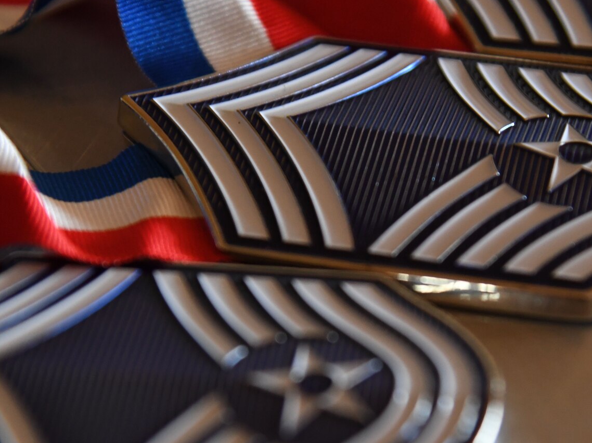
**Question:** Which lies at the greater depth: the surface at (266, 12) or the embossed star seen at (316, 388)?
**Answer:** the surface at (266, 12)

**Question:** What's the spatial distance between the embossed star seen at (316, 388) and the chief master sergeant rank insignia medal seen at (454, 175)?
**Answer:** 1.4 inches

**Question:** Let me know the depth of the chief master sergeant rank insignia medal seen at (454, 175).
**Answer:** 7.0 inches

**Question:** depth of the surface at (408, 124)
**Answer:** 7.3 inches

